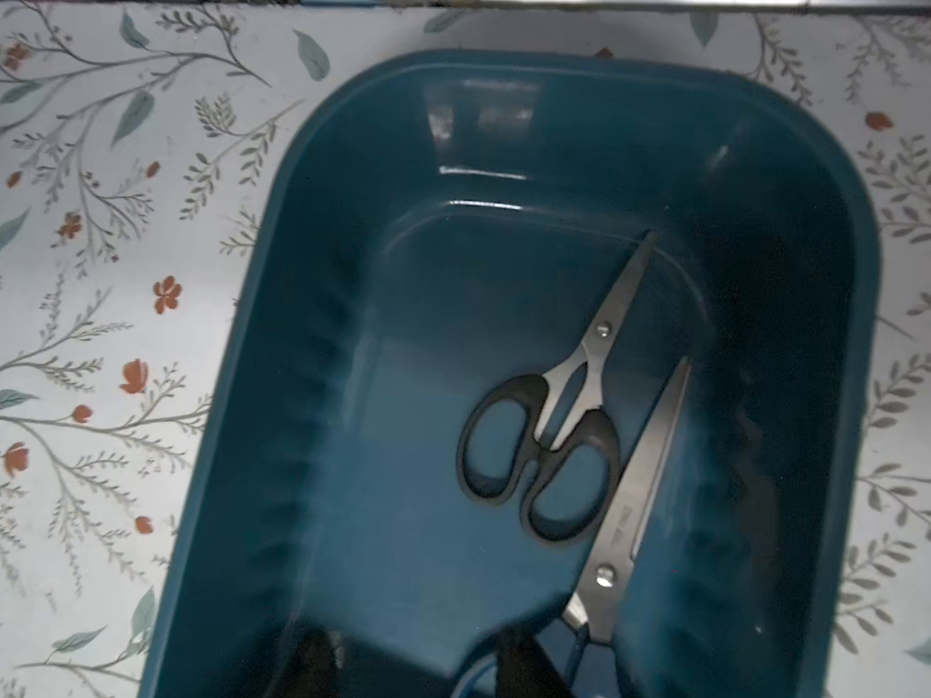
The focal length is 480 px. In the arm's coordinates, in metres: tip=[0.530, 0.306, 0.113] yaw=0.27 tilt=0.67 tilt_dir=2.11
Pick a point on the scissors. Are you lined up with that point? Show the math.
Scissors: pixel (588, 426)
Going straight down, the gripper lands at: (475, 571)
Gap right in the image: about 0.043 m
Gap up in the image: about 0.050 m
Image right, in the arm's axes = (cos(yaw), sin(yaw)) = (cos(0.27), sin(0.27)) = (0.964, 0.267)
Image up, in the arm's axes = (-sin(yaw), cos(yaw)) = (-0.267, 0.964)
Move = gap right * image right + gap up * image up = 0.043 * (0.964, 0.267) + 0.050 * (-0.267, 0.964) = (0.028, 0.060) m
New position = tip + move = (0.530, 0.306) + (0.028, 0.060) = (0.558, 0.366) m
Distance to move = sqrt(0.028^2 + 0.060^2) = 0.066 m
Lined up (within 0.02 m)? 0.066 >= 0.02, so no
